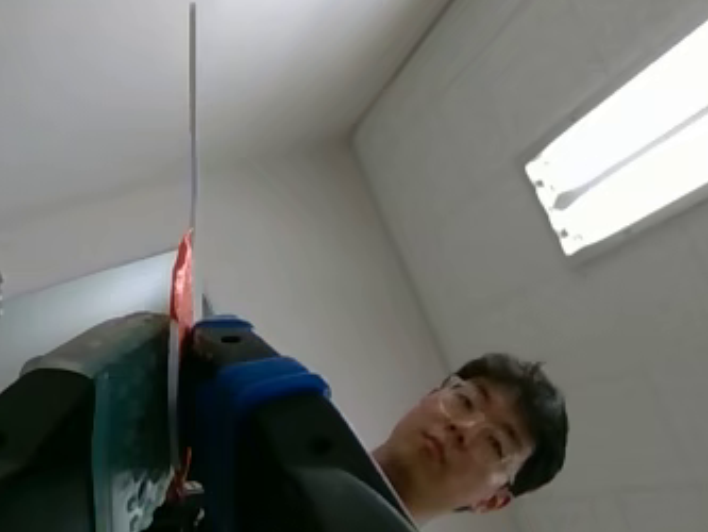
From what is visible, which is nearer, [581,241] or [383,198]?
[581,241]

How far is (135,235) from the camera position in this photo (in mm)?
2602

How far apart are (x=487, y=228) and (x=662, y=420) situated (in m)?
0.679

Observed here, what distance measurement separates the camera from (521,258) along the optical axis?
2.271 m

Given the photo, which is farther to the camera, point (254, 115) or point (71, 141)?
point (254, 115)

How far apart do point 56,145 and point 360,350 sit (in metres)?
1.184

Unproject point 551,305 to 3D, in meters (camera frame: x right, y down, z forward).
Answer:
(0.508, 0.105, 2.230)

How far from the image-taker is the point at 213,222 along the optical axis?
2.683 m

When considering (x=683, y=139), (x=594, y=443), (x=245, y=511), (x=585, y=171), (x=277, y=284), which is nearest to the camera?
(x=245, y=511)

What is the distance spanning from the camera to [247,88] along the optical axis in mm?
2213

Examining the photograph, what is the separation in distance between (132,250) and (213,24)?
0.971m

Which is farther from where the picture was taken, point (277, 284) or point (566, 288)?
point (277, 284)

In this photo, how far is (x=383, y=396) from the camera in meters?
2.744

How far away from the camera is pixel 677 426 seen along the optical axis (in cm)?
198.1

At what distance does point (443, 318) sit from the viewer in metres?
2.727

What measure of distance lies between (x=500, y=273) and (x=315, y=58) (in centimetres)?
77.5

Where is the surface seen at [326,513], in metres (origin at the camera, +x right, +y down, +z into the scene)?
(-0.003, 0.023, 0.077)

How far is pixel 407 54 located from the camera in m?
2.392

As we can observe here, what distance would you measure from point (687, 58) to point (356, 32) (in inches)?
32.35

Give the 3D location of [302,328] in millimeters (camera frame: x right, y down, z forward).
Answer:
(-169, 205, 2709)

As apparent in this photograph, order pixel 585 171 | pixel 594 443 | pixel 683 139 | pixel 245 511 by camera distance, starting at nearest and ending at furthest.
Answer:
pixel 245 511
pixel 683 139
pixel 585 171
pixel 594 443

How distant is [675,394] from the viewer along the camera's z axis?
1.955m

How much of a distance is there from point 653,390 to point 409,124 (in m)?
1.020
